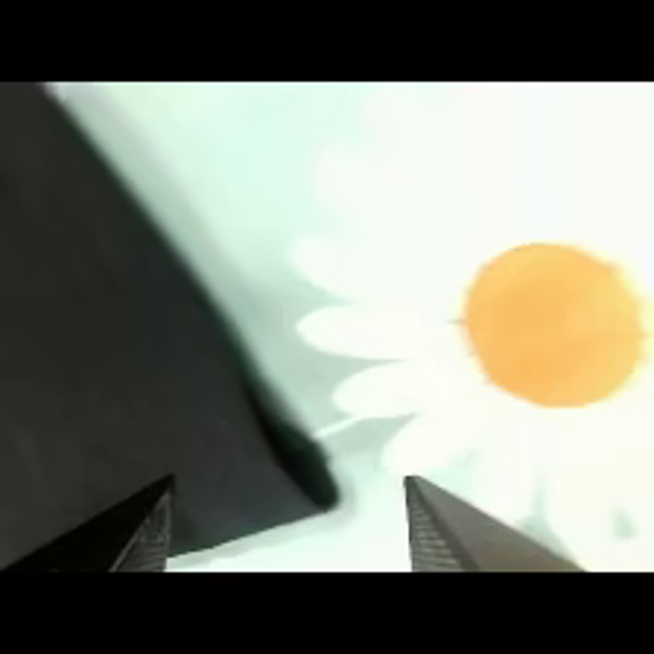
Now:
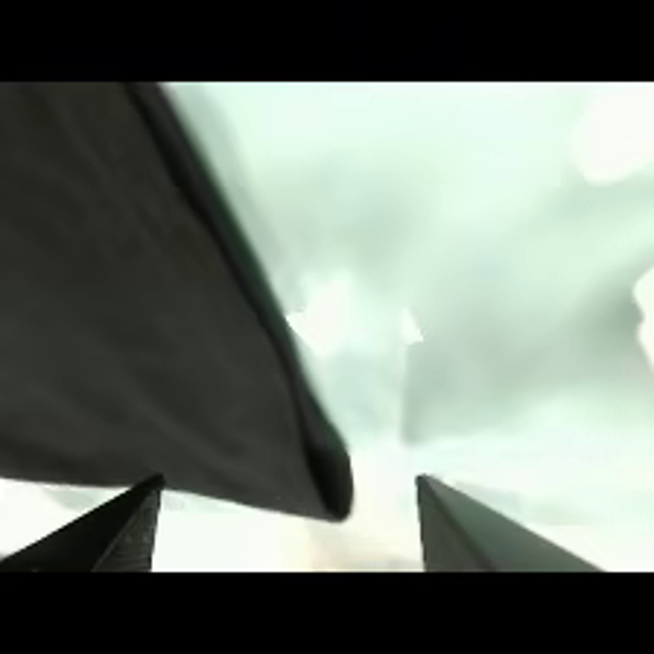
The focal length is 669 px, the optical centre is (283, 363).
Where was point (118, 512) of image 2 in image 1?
on the gripper
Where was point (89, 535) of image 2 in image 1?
on the gripper
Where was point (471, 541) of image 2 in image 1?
on the gripper
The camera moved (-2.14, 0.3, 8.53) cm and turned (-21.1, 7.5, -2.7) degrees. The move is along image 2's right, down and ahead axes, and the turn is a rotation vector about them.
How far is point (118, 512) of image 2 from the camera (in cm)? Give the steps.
Same point in image 1: it moves with the camera, so can't triangulate
Estimated depth ≈ 16.3 cm
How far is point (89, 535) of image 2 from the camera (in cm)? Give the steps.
Same point in image 1: it moves with the camera, so can't triangulate
Estimated depth ≈ 14.8 cm
